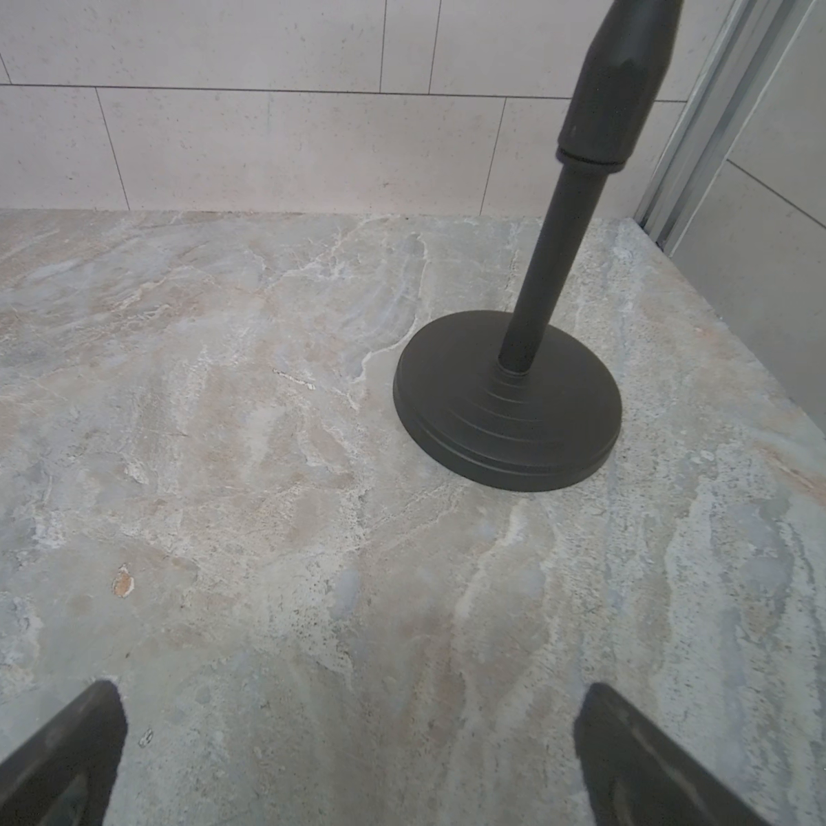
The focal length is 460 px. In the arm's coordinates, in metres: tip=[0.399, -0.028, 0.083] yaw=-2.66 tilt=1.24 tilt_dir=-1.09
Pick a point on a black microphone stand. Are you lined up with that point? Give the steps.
Black microphone stand: at (506, 400)
Spot straight below the gripper: (342, 780)
Offset right in the image ~ 0.079 m
Offset up in the image ~ 0.144 m
Image right, in the arm's axes = (cos(yaw), sin(yaw)) = (cos(-2.66), sin(-2.66)) = (-0.886, -0.463)
Image up, in the arm's axes = (-sin(yaw), cos(yaw)) = (0.463, -0.886)
Move = offset right * image right + offset up * image up = 0.079 * (-0.886, -0.463) + 0.144 * (0.463, -0.886) = (-0.003, -0.164) m
New position = tip + move = (0.399, -0.028) + (-0.003, -0.164) = (0.396, -0.192) m
Distance to move = sqrt((-0.003)**2 + (-0.164)**2) = 0.164 m
Lined up (within 0.02 m)? 0.164 >= 0.02, so no
